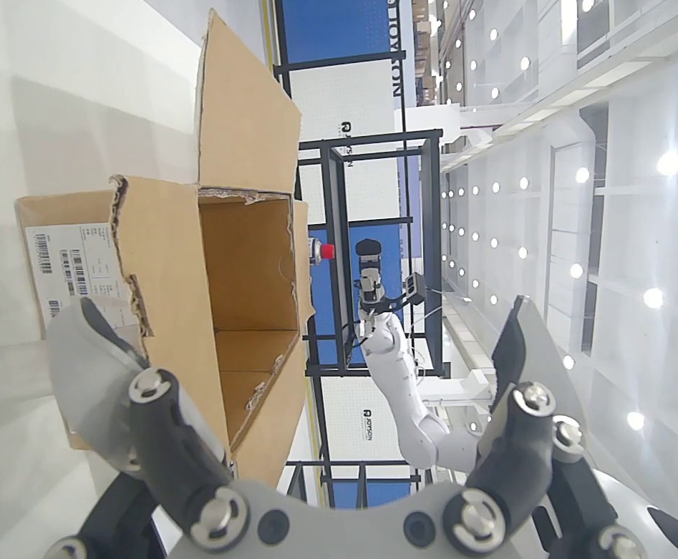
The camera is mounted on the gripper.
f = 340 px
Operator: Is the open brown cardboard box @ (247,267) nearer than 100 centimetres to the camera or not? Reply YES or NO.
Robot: YES
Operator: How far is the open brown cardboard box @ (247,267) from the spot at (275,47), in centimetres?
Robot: 320.3 centimetres
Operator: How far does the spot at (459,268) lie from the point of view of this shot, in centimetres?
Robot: 731.6 centimetres
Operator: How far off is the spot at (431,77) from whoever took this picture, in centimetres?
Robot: 608.2 centimetres
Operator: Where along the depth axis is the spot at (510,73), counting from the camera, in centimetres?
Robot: 527.5 centimetres
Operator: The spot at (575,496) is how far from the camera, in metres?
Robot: 0.066 metres
